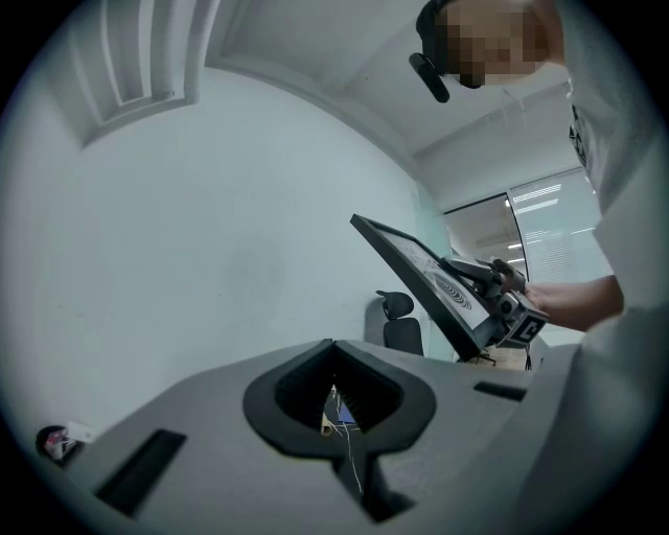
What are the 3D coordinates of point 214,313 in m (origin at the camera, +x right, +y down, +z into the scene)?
(-0.429, 0.174, 0.478)

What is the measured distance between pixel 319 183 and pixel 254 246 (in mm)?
513

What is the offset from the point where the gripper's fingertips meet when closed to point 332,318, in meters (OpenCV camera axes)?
(-0.013, 0.205, 0.647)

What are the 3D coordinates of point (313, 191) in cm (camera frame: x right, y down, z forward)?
(-11.2, -40.1, 80.1)

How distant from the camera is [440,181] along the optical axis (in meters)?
2.014

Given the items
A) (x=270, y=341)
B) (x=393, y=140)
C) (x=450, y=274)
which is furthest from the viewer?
(x=393, y=140)

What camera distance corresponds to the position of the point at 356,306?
85.7cm

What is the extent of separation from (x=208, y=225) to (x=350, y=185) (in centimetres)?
84.9

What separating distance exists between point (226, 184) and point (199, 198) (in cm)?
12.8

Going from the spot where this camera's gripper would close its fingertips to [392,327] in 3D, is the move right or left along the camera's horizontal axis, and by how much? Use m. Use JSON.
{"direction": "right", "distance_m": 0.275}

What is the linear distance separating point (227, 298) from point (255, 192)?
0.461 meters

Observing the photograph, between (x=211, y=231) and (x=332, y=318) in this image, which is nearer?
(x=211, y=231)

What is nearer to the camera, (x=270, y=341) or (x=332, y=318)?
(x=270, y=341)

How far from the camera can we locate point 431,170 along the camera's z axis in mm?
2136

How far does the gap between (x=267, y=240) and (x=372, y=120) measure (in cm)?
221.2

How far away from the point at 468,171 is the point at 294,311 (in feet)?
9.426

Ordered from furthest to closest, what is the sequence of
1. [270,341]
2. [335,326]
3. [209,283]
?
[335,326], [270,341], [209,283]

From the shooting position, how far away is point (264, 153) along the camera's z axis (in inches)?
26.21

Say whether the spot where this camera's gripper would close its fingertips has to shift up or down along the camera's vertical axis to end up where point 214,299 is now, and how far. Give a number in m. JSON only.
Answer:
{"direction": "down", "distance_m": 0.068}

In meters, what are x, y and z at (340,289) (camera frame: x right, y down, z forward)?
(0.033, 0.125, 0.808)

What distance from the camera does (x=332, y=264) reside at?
80.5 centimetres

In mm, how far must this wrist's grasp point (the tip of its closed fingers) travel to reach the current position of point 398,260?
97

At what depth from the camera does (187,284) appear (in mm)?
437

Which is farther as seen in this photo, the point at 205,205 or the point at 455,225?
the point at 455,225

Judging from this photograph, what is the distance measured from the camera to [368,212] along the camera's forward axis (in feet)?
3.401

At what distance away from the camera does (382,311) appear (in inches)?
38.14

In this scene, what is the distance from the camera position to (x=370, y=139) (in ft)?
5.186
